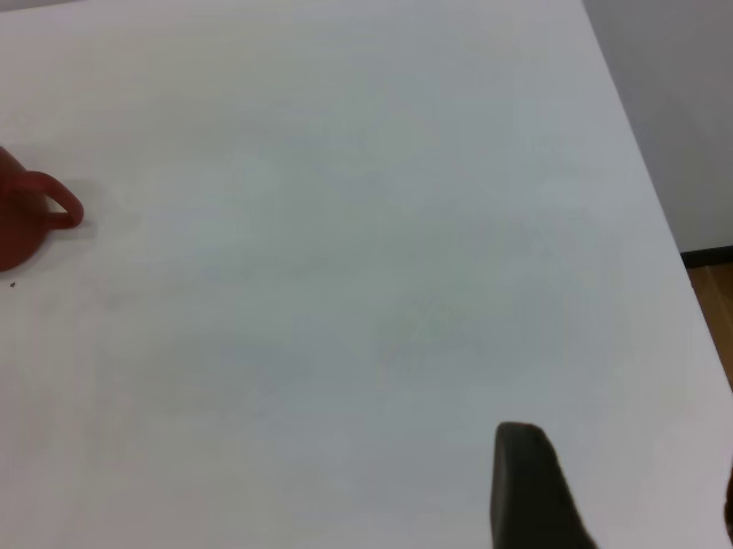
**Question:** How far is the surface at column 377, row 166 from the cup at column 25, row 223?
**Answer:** about 25.1 centimeters

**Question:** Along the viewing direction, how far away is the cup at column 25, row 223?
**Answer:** about 48.1 centimeters

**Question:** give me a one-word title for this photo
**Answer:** tabletop

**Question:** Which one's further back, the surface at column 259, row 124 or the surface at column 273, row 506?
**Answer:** the surface at column 259, row 124

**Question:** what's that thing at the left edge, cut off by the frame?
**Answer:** it's a dark red mug with its handle showing.

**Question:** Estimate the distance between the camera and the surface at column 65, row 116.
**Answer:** about 56.2 centimeters

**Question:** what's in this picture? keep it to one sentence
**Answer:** a mostly bare white tabletop with part of a red mug at the left edge and a dark gripper finger poking in at the bottom right.

